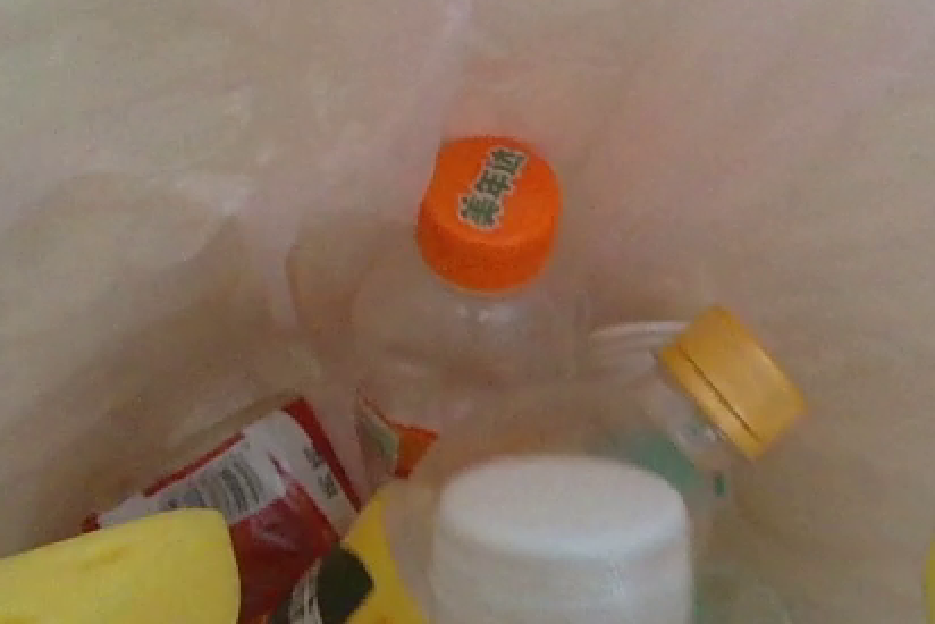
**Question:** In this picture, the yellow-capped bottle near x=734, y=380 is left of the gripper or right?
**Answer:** Going by the photo, right.

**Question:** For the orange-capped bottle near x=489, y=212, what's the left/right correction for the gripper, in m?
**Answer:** About 0.018 m to the left, I think.

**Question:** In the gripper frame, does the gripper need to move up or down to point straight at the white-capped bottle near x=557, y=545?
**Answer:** For pointing at the white-capped bottle near x=557, y=545, the required vertical shift in the tool frame is down.

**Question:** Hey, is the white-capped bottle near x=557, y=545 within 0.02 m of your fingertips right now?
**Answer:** no

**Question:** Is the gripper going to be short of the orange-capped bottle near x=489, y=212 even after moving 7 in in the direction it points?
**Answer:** no

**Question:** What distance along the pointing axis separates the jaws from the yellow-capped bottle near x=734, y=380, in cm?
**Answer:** Around 8.3 cm to go.

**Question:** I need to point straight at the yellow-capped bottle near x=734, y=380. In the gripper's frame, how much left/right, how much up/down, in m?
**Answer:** It's 0.033 m to the right and 0.039 m down.

